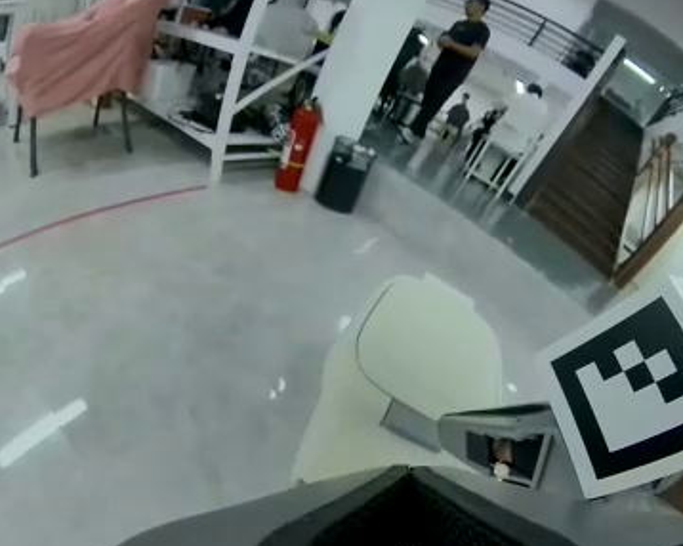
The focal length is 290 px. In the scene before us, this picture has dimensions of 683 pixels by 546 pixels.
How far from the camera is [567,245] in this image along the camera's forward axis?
229.3cm

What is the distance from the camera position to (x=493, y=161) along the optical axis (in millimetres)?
2492

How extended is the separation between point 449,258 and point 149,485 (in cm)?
142.4

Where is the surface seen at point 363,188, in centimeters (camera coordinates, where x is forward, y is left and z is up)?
(158.2, -11.1, 46.5)

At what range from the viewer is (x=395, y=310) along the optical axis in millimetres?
353

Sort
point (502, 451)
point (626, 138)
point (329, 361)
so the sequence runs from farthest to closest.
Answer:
point (626, 138), point (329, 361), point (502, 451)

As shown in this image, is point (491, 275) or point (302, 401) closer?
point (302, 401)

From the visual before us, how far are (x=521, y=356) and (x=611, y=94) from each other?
7156mm

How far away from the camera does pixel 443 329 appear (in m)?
0.356

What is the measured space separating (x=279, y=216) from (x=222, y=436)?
3.059 feet

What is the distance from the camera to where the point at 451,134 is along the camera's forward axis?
14.812ft

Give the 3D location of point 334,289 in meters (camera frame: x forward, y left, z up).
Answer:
(0.990, 0.024, -0.054)

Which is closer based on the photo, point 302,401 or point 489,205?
point 302,401

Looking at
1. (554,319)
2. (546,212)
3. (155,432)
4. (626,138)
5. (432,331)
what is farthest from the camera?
(626,138)

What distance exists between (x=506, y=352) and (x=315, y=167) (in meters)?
1.268

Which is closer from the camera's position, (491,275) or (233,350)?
(233,350)

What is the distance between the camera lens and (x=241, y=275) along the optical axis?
0.894m

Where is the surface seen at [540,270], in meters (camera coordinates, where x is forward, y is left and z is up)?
(1.197, -0.954, 0.045)

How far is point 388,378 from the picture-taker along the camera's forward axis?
0.262 m

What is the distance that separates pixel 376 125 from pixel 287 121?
1526 mm

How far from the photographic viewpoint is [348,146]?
141.9 cm

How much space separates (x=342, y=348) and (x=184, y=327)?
1.819ft

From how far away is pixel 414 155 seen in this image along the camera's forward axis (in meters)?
2.174
